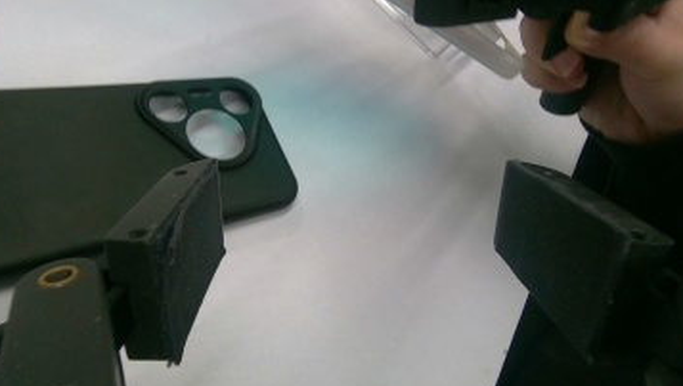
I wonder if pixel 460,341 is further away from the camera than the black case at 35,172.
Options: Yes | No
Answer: Yes
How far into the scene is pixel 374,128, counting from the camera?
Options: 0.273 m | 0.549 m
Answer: 0.273 m
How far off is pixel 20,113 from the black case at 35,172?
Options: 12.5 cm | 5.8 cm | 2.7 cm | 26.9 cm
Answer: 2.7 cm
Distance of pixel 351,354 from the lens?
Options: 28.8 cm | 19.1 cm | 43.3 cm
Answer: 19.1 cm
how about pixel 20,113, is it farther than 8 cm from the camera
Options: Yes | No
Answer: Yes
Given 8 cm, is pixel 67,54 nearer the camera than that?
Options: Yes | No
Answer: No
